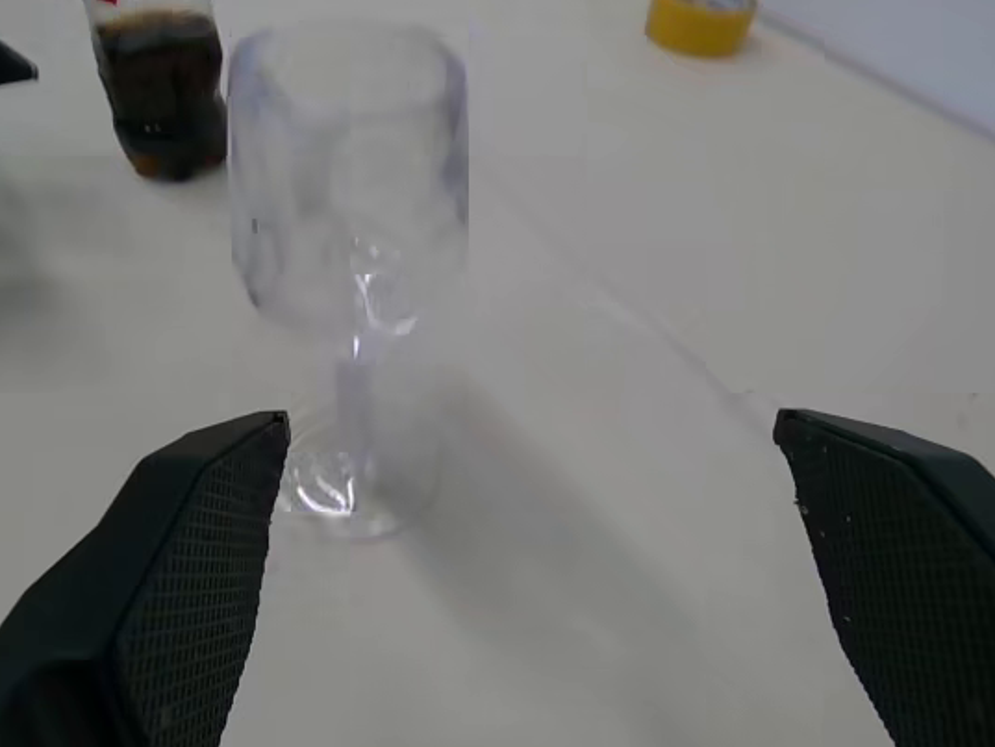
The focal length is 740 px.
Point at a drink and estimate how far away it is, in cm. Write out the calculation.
Pixel: (158, 56)
Edge pixels: (156, 12), (166, 178)
Size in the image = √((166 − 156)² + (178 − 12)²) = 166 px
Physical size ≈ 8.7 cm
Distance = focal length × physical size / size in the image = 740 × 8.7 / 166 = 38.8 cm
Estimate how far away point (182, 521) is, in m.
0.067
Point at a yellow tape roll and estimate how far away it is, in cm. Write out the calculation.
Pixel: (701, 15)
Edge pixels: (651, 3), (748, 28)
Size in the image = √((748 − 651)² + (28 − 3)²) = 100 px
Physical size ≈ 8.5 cm
Distance = focal length × physical size / size in the image = 740 × 8.5 / 100 = 62.9 cm
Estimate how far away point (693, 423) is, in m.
0.320
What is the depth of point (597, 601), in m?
0.258
